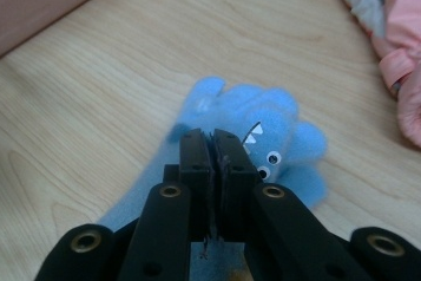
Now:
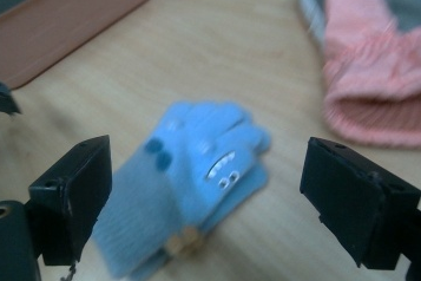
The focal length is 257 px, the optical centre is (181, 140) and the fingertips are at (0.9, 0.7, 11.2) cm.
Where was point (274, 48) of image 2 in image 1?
[309, 32]
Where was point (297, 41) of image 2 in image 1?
[337, 25]
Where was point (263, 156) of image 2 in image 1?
[319, 160]
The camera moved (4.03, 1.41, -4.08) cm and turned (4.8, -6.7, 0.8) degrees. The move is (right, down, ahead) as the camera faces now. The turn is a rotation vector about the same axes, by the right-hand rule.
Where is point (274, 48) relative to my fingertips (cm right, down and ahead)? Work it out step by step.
Same point in image 1: (309, 32)
Lens distortion: small
Corrected for the turn = (309, 32) rotated by (-4.8, 6.7, -0.8) degrees = (343, 48)
Parallax in x = 343 − 274 = 69 px
Pixels from centre = 343 − 181 = 162 px
Depth = (focal length × move right − pixels from centre × move ahead) ÷ parallax = (257 × 4.03 − 162 × (-4.08)) ÷ 69 = (1035.71 − (-660.96)) ÷ 69 = 1696.67 ÷ 69 = 24.6 cm
Right of the camera = (x − centre x) × depth ÷ focal length = (274 − 181) × 24.6 ÷ 257 = 8.9 cm
Down from the camera = (y − centre y) × depth ÷ focal length = (48 − 140) × 24.6 ÷ 257 = -8.8 cm
Offset = (right, down, depth) − fingertips = (8.9, -8.8, 24.6) − (0.9, 0.7, 11.2) = (8.0, -9.5, 13.4) cm
Would closing now pinch that exact spot? no
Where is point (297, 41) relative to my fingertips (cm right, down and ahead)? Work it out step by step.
Same point in image 1: (337, 25)
Lens distortion: small
Corrected for the turn = (337, 25) rotated by (-4.8, 6.7, -0.8) degrees = (373, 39)
Parallax in x = 373 − 297 = 76 px
Pixels from centre = 373 − 181 = 192 px
Depth = (focal length × move right − pixels from centre × move ahead) ÷ parallax = (257 × 4.03 − 192 × (-4.08)) ÷ 76 = (1035.71 − (-783.36)) ÷ 76 = 1819.07 ÷ 76 = 23.9 cm
Right of the camera = (x − centre x) × depth ÷ focal length = (297 − 181) × 23.9 ÷ 257 = 10.8 cm
Down from the camera = (y − centre y) × depth ÷ focal length = (41 − 140) × 23.9 ÷ 257 = -9.2 cm
Offset = (right, down, depth) − fingertips = (10.8, -9.2, 23.9) − (0.9, 0.7, 11.2) = (9.9, -9.9, 12.7) cm
Would closing now pinch that exact spot? no
